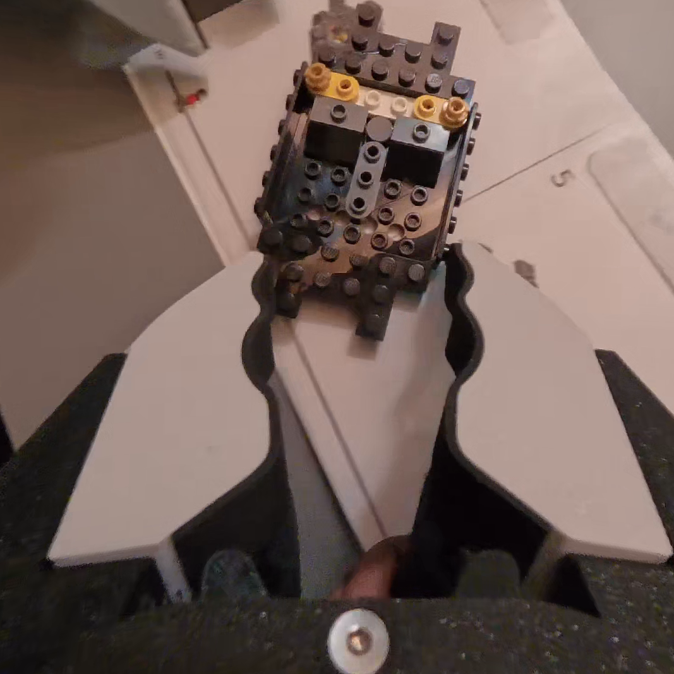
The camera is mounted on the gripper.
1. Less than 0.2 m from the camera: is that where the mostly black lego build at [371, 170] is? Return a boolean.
true
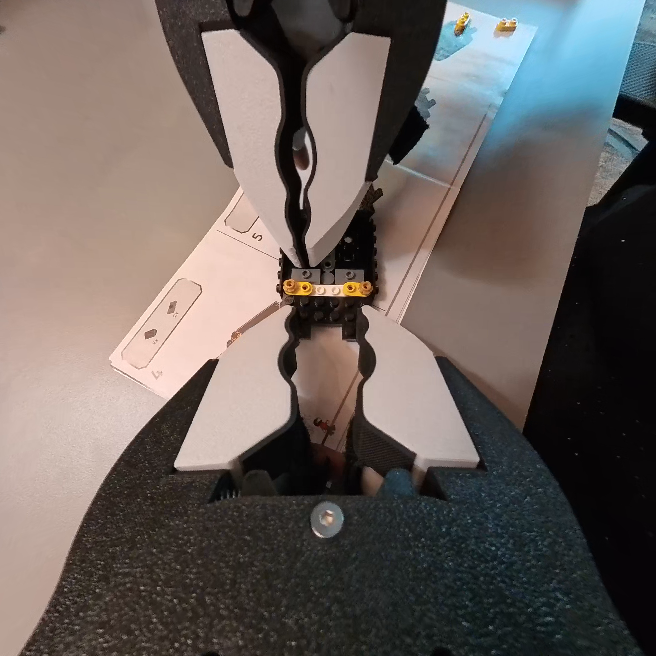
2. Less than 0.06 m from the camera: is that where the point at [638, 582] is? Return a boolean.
false
